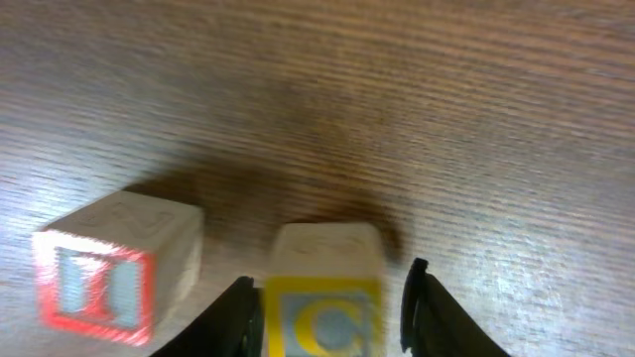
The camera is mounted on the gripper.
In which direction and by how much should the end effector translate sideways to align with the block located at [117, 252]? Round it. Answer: Left 5 cm.
